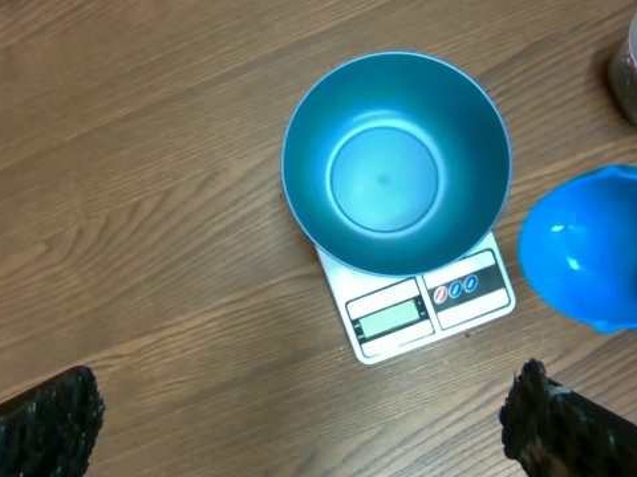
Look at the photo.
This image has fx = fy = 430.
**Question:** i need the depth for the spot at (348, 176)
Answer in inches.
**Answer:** 15.0 inches

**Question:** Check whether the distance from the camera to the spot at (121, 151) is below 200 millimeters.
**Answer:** no

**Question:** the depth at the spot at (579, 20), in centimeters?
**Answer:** 42.6 centimeters

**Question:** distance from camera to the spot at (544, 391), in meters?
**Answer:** 0.086 meters

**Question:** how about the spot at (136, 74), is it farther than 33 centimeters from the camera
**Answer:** yes

